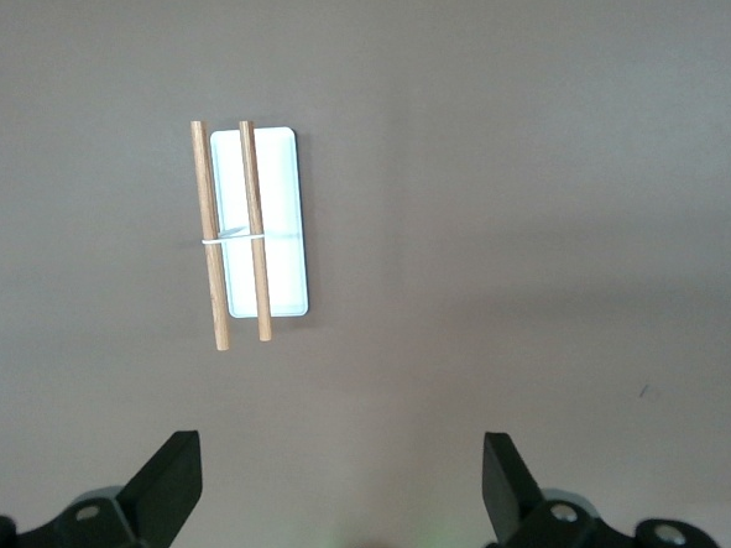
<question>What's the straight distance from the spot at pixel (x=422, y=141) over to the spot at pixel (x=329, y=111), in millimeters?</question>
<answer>Approximately 120 mm.</answer>
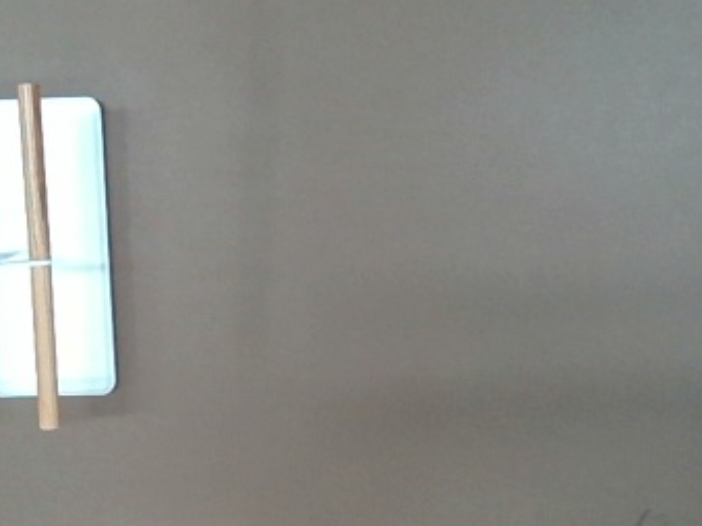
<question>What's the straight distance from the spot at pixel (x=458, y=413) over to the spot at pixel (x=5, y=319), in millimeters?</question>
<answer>Approximately 386 mm.</answer>
